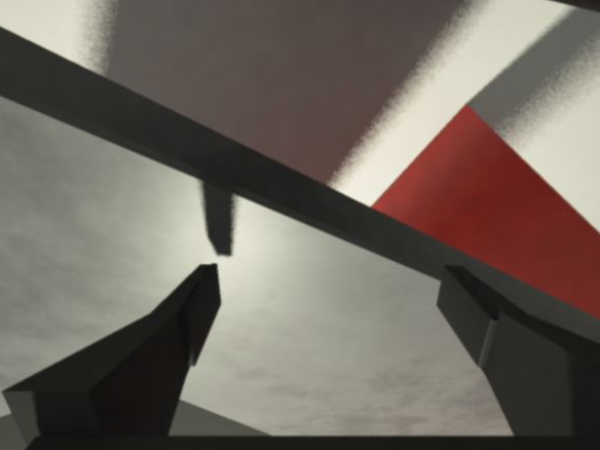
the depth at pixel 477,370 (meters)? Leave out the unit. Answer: 0.192
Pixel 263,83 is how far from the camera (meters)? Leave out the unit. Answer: 0.796
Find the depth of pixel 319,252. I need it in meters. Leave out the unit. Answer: 0.116
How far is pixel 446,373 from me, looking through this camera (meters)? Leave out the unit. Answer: 0.195
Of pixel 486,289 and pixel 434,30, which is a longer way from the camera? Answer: pixel 434,30
